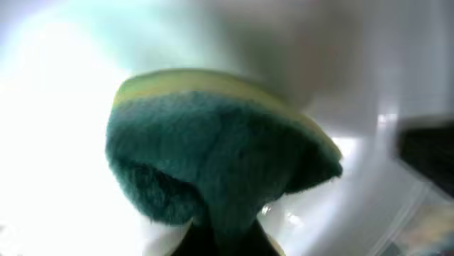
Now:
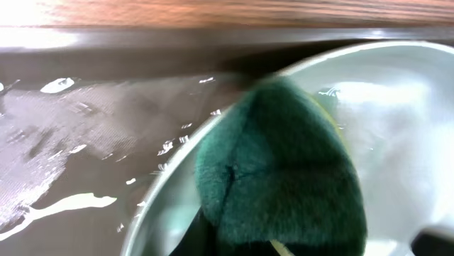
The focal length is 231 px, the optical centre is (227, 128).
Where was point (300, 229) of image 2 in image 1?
moved
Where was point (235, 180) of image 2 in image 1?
moved
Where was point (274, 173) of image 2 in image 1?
moved
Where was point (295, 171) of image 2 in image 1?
moved
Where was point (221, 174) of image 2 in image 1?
moved
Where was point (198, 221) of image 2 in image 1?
on the gripper
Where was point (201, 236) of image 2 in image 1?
on the gripper
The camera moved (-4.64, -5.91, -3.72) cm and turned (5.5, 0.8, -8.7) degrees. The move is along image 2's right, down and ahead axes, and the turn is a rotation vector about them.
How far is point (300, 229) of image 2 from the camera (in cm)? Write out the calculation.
In image 1: it moved, so can't triangulate
Depth by eye ~ 7.2 cm
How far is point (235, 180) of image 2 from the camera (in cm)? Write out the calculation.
In image 1: it moved, so can't triangulate
Depth by eye ~ 7.5 cm
